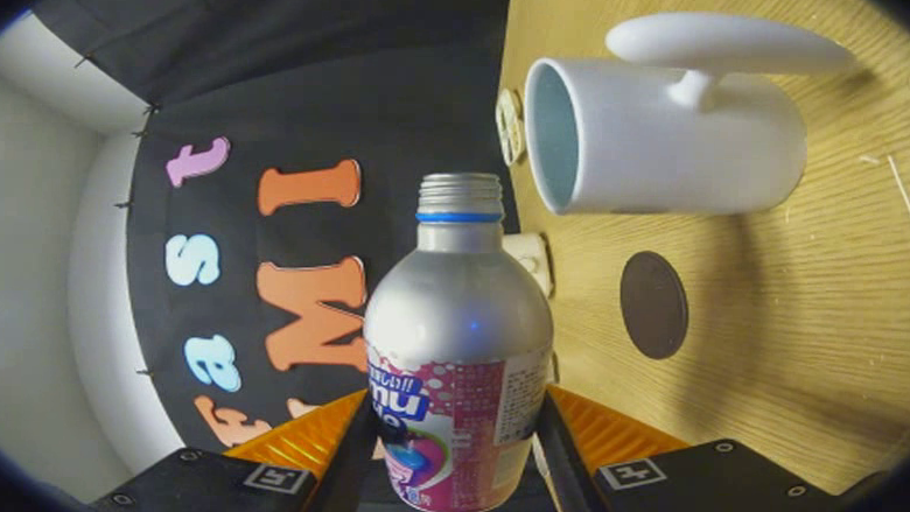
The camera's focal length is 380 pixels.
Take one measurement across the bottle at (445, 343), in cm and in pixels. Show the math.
Physical size ≈ 5.6 cm
Opposite edges: (366, 343), (551, 343)
Size in pixels = 551 - 366 = 185 px
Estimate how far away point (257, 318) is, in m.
0.773
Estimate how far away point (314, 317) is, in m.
0.761
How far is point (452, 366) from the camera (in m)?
0.100
